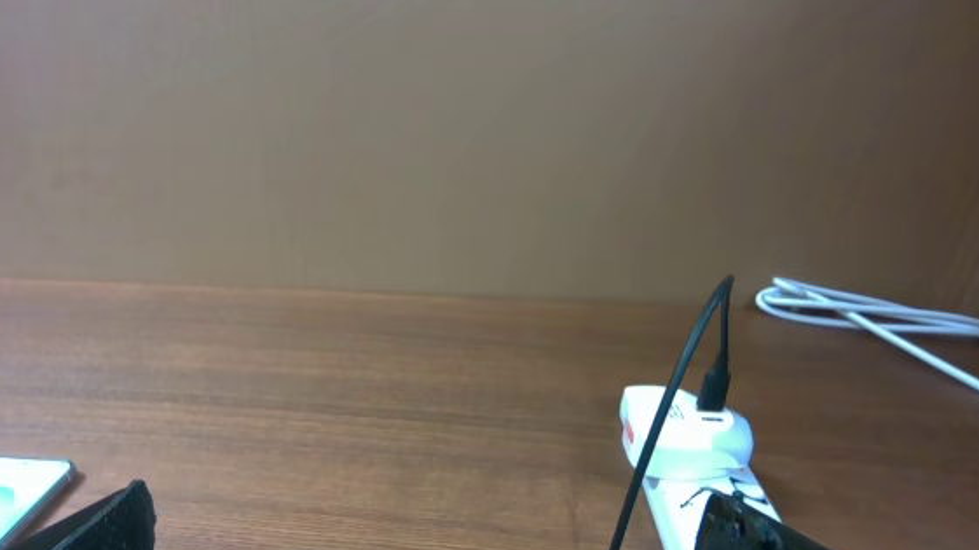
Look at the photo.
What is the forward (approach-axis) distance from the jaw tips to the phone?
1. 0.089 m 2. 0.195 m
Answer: 2
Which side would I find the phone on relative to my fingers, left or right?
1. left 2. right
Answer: 1
